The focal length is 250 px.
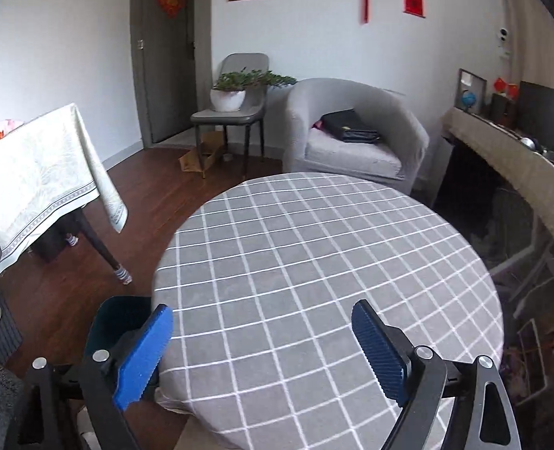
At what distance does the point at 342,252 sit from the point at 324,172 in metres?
0.879

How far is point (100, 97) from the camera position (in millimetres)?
1448

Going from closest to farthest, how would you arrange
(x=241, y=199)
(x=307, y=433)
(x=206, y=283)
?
(x=307, y=433) → (x=206, y=283) → (x=241, y=199)

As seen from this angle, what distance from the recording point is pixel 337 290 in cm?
25.8

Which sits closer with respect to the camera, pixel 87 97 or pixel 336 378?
pixel 336 378

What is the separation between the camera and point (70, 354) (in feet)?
1.797

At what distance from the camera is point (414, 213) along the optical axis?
0.395m

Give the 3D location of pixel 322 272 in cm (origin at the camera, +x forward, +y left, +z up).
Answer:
(27.8, -5.4, -5.5)

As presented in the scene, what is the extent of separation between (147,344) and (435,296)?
0.306 m

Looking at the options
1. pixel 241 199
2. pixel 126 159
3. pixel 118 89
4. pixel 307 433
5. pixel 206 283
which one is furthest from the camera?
pixel 126 159

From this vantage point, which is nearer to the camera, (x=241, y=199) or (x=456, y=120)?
(x=241, y=199)

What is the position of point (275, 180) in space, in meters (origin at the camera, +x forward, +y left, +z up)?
(0.444, 0.002, 0.083)

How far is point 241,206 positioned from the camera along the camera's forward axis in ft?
1.238

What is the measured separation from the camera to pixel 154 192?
4.681ft

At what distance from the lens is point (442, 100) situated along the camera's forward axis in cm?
121.5

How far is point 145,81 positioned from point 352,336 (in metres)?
2.566

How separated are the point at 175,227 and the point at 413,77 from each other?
172.4 centimetres

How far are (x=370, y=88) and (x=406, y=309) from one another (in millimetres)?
1507

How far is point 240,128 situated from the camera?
1770mm

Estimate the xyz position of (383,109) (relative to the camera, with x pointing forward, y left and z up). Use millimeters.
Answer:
(1230, -639, 685)

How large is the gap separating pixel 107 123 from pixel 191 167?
99.6cm

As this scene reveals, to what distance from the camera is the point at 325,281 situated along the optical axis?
0.878 feet
